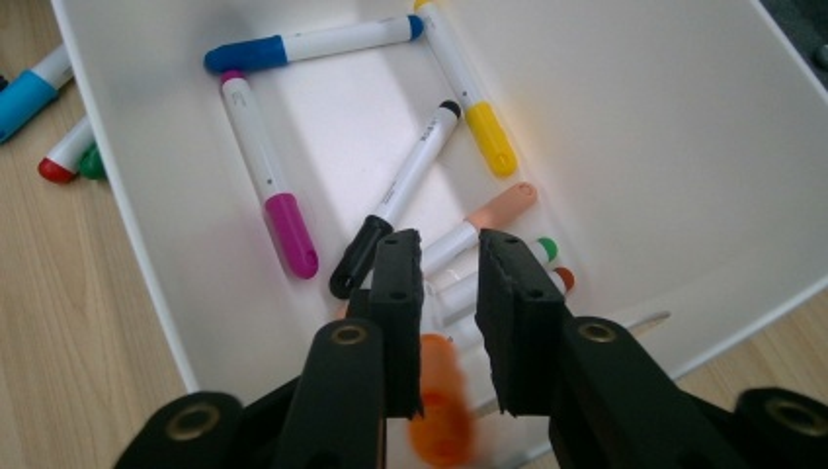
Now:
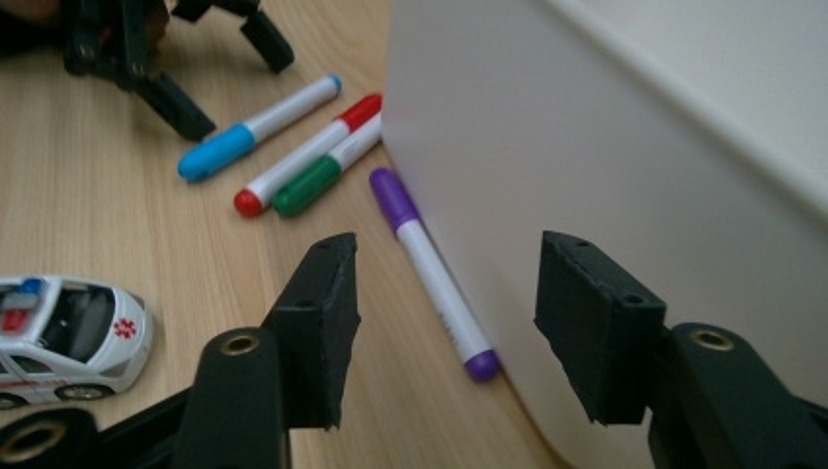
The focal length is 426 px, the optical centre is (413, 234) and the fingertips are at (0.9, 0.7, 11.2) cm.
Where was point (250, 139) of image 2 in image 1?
[48, 87]
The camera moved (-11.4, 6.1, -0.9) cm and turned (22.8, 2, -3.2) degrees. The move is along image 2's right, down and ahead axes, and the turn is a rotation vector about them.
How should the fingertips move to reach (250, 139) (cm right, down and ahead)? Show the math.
Match in image 1: (48, 87)
Lens distortion: small
Without the rotation = (48, 87) rotated by (-22.8, -2, 3.2) degrees = (50, 241)
Disparity in x = 50 − 250 = -200 px
Pixels from centre = 50 − 413 = -363 px
Depth = (focal length × move right − pixels from centre × move ahead) ÷ disparity = (426 × (-11.4) − (-363) × (-0.9)) ÷ (-200) = (-4856.4 − 326.7) ÷ (-200) = -5183.1 ÷ (-200) = 25.9 cm
Right of the camera = (x − centre x) × depth ÷ focal length = (250 − 413) × 25.9 ÷ 426 = -9.9 cm
Down from the camera = (y − centre y) × depth ÷ focal length = (139 − 234) × 25.9 ÷ 426 = -5.8 cm
Offset = (right, down, depth) − fingertips = (-9.9, -5.8, 25.9) − (0.9, 0.7, 11.2) = (-10.8, -6.5, 14.7) cm
Is that point where the fingertips would close? no
